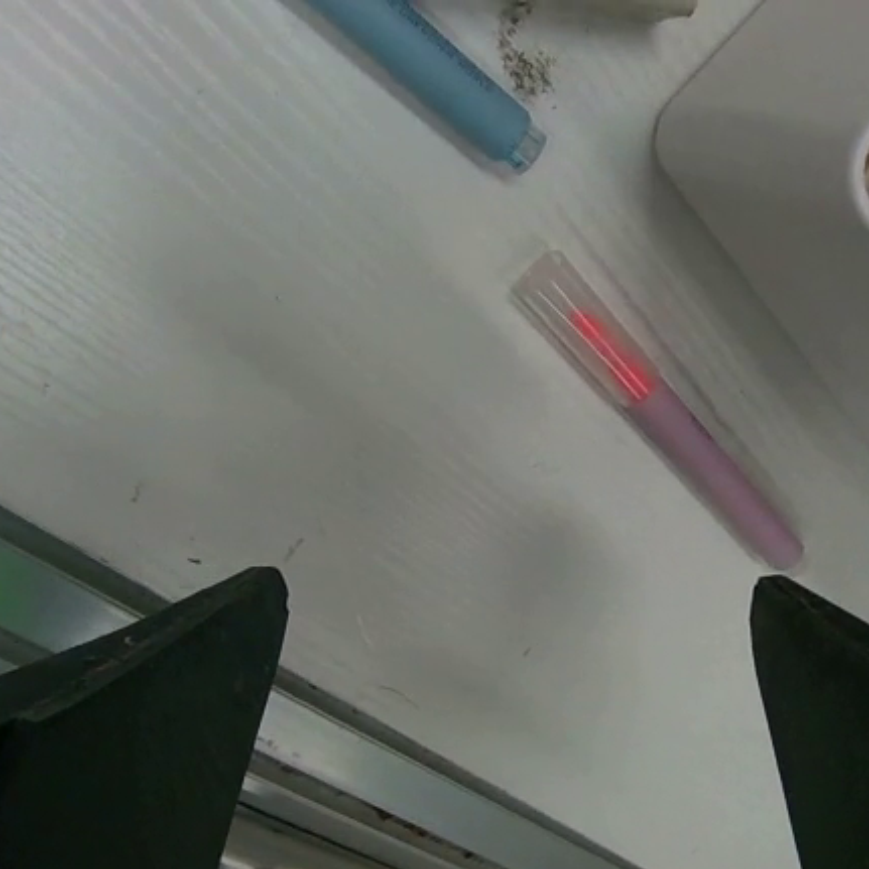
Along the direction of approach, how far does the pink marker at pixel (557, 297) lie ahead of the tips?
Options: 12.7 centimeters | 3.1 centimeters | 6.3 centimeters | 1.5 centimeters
6.3 centimeters

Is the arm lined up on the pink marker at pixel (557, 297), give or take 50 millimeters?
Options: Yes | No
Yes

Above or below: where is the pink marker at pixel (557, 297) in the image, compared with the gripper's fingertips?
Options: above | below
above

